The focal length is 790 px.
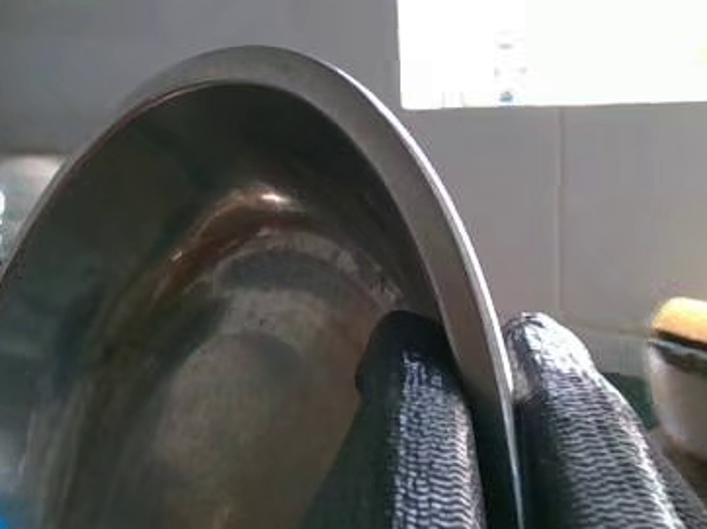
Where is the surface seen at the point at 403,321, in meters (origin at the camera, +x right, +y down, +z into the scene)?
(0.006, 0.006, 0.086)

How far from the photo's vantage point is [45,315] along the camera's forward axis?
0.200 m

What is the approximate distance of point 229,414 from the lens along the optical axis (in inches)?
6.78

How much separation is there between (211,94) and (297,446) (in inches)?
2.63

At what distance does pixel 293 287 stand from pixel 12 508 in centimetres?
10.0

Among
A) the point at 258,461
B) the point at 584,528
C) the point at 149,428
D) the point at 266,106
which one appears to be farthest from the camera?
the point at 149,428

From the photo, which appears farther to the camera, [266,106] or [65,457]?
[65,457]

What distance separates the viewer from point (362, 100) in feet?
0.341

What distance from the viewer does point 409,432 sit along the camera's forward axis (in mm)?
67

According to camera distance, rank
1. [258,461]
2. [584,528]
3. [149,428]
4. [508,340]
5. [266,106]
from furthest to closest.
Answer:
[149,428] > [258,461] > [266,106] > [508,340] > [584,528]

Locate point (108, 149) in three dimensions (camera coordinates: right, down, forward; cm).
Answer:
(-5.1, -2.4, 17.0)

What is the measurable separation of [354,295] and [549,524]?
0.082 meters

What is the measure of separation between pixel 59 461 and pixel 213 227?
7.6 cm

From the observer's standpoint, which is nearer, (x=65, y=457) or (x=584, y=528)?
(x=584, y=528)

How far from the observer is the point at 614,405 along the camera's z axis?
0.072 m

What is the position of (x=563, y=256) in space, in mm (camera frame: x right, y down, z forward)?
(151, -6, 560)

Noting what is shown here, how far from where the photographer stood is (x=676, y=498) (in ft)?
0.204

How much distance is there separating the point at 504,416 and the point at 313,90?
5.9 cm

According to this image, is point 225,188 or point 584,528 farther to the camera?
point 225,188

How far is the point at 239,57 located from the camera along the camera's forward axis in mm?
131

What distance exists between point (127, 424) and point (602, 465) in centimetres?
15.5

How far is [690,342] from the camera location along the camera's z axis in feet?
1.286

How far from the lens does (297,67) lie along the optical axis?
0.388ft
